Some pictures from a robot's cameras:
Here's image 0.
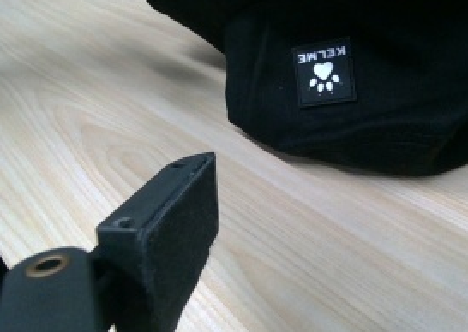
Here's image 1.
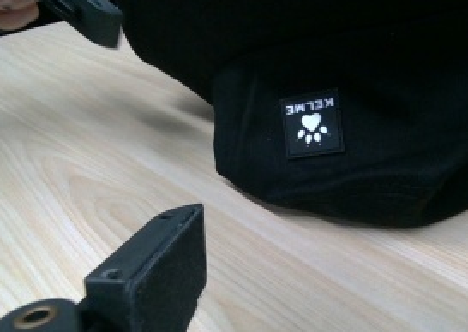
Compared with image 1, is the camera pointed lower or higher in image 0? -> lower
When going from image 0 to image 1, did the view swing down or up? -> up
